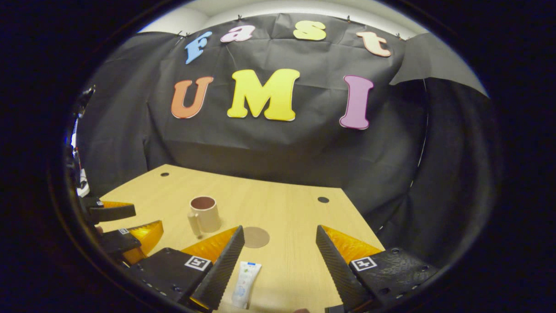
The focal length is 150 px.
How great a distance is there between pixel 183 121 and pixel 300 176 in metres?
0.756

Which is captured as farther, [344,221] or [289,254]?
[344,221]

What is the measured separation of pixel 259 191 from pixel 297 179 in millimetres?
223

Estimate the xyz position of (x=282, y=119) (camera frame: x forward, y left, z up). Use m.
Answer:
(0.681, -0.022, 0.203)

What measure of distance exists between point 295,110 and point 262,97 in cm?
17.7

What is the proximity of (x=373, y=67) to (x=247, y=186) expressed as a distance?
3.215 feet

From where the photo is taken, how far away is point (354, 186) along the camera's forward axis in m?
0.689

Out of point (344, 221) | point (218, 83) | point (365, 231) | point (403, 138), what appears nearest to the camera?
point (365, 231)

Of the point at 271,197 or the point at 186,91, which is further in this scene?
the point at 186,91

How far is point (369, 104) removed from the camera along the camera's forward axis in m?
0.571

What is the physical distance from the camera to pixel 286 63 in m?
0.616

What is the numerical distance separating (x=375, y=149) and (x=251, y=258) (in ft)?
2.389

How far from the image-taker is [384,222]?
66.5 centimetres

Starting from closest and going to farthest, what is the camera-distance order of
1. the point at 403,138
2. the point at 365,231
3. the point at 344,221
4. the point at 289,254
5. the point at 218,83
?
1. the point at 289,254
2. the point at 365,231
3. the point at 344,221
4. the point at 403,138
5. the point at 218,83

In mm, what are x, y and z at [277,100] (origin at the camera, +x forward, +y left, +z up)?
(664, 5, 306)

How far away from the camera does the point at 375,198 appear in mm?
651

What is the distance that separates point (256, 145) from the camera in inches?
28.03

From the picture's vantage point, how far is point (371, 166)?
64.0cm

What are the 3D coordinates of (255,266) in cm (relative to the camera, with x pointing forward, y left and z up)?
(24.3, 5.4, -28.3)

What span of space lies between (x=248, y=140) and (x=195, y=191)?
1.217 feet

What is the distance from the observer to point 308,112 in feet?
2.138

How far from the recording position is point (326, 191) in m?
0.673

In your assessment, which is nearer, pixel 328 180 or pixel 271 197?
pixel 271 197
